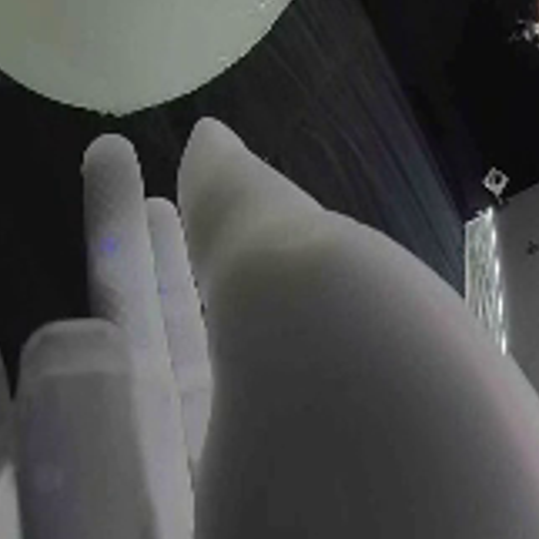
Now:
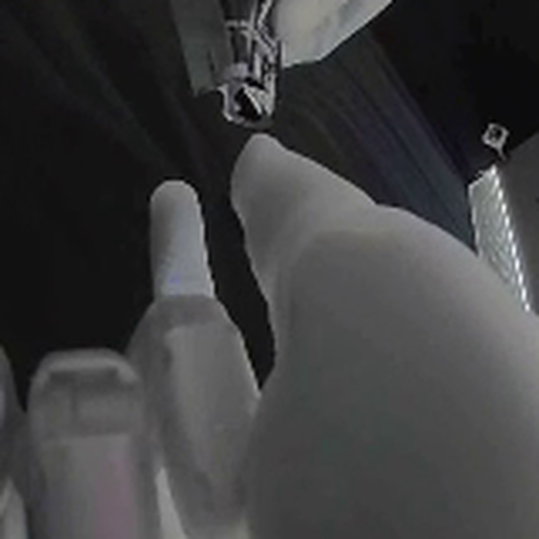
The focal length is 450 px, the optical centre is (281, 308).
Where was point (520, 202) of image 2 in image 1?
[511, 249]
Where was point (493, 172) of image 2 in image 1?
[489, 215]
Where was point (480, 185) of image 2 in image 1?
[475, 225]
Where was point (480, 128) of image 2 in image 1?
[482, 171]
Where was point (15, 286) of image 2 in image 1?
[62, 260]
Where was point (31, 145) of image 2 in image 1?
[82, 141]
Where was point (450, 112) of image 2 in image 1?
[456, 151]
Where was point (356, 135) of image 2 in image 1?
[361, 163]
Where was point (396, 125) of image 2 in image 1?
[401, 157]
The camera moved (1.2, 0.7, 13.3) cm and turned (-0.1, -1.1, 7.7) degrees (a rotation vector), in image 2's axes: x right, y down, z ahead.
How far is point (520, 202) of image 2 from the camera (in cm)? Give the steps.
Match in image 1: (511, 249)
Lens distortion: too large to triangulate
Depth ≈ 235.3 cm
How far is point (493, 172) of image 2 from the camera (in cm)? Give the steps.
Match in image 1: (489, 215)
Lens distortion: too large to triangulate
Depth ≈ 271.9 cm
